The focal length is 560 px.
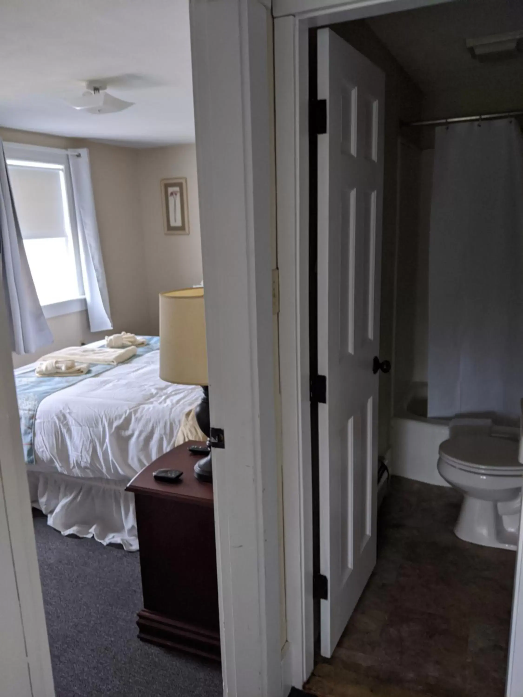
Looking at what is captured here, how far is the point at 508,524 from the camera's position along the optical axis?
8.59 ft

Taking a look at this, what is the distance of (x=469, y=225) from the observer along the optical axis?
3029 mm

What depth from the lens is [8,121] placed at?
4043 millimetres

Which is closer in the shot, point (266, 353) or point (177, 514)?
point (266, 353)

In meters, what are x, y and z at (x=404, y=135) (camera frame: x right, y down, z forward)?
(0.78, -1.16, 3.06)

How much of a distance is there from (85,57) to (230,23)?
1605mm

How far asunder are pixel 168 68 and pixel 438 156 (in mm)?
1471

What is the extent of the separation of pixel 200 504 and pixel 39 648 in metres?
1.08

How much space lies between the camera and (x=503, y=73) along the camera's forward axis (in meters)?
2.93

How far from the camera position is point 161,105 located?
3613 mm

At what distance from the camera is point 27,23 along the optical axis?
2.13 meters

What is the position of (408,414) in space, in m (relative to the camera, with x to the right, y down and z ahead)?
(0.86, 0.38, 3.27)

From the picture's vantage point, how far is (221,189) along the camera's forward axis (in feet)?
4.55

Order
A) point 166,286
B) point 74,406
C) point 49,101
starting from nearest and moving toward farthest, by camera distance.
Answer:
point 74,406 < point 49,101 < point 166,286

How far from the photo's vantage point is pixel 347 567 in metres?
2.05

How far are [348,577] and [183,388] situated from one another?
4.60 feet

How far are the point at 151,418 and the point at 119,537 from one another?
0.60 metres

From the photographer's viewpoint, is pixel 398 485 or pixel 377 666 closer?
pixel 377 666

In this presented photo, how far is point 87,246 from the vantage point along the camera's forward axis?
5004 mm

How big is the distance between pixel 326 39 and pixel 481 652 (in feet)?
6.63

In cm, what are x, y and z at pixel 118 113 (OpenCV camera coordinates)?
(-97, -160, 381)

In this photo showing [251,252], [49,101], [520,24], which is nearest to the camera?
[251,252]
